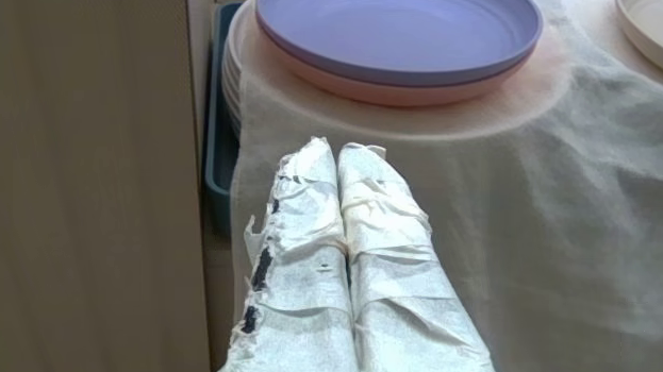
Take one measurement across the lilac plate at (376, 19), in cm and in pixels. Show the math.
Real size ~ 19.2 cm
Edges: (253, 4), (537, 40)
Size in pixels = sqrt((537 - 253)**2 + (40 - 4)**2) = 286 px
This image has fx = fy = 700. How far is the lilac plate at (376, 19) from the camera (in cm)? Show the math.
Depth = focal length * real size / size in pixels = 700 * 19.2 / 286 = 47.0 cm
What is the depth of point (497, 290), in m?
0.436
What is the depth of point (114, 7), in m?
0.300
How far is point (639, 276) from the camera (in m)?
0.441
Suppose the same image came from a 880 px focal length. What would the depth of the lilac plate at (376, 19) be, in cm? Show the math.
Depth = focal length * real size / size in pixels = 880 * 19.2 / 286 = 59.1 cm
